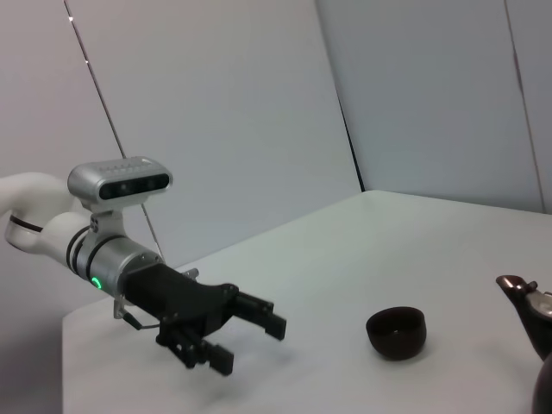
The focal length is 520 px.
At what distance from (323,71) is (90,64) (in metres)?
0.405

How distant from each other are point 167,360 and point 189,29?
0.539 m

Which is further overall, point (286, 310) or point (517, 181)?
point (517, 181)

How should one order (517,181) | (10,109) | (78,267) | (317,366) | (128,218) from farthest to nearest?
(128,218) > (10,109) > (517,181) > (78,267) > (317,366)

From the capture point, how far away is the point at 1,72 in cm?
76.5

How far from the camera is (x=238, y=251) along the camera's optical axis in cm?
88.8

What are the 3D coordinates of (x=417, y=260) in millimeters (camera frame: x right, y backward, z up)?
(166, -641, -65)

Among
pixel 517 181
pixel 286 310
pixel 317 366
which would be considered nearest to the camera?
pixel 317 366

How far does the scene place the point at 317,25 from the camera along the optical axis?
948mm

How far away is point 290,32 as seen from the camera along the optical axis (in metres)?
0.929

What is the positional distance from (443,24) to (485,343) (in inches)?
17.82

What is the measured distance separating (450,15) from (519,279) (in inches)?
19.03

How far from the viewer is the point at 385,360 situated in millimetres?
457

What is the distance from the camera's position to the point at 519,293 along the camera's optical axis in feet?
1.032

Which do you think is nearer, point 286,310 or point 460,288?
point 460,288

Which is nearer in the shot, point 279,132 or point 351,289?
point 351,289

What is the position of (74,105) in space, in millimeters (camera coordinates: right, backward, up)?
(-318, -808, 157)

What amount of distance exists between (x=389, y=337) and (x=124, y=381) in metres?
0.290

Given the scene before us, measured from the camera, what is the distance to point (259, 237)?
93.3 centimetres

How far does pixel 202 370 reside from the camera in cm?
53.2

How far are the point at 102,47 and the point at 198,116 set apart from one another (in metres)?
0.180

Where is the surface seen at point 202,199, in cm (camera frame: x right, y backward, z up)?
(-13.8, -90.3, 1.5)

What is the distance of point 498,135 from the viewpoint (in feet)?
2.297
